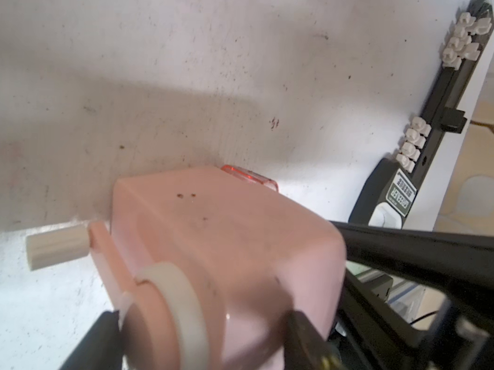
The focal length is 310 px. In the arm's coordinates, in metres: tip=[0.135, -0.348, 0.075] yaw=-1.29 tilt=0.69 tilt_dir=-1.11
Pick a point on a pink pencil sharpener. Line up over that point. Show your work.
Pink pencil sharpener: at (222, 260)
Spot straight below the gripper: (203, 327)
Gap right in the picture ≈ 0.006 m
Gap up in the picture ≈ 0.022 m
Picture right, in the arm's axes = (cos(yaw), sin(yaw)) = (cos(-1.29), sin(-1.29)) = (0.277, -0.961)
Picture up, in the arm's axes = (-sin(yaw), cos(yaw)) = (0.961, 0.277)
Move = gap right × picture right + gap up × picture up = 0.006 × (0.277, -0.961) + 0.022 × (0.961, 0.277) = (0.023, 0.000) m
New position = tip + move = (0.135, -0.348) + (0.023, 0.000) = (0.158, -0.348) m
Distance to move = √(0.023² + 0.000²) = 0.023 m
Lined up already (within 0.02 m)? 0.023 ≥ 0.02, so no
